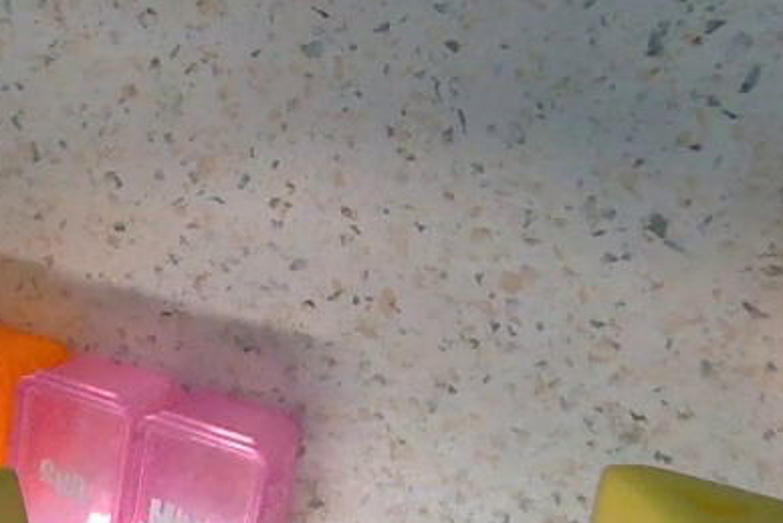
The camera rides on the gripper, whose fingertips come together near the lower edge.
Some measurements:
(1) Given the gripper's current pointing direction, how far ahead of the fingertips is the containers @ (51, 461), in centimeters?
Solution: 5.2 cm more.
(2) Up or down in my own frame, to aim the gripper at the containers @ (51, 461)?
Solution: It's down.
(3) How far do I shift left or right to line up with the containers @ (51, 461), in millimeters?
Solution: Should be 51 mm to the left.
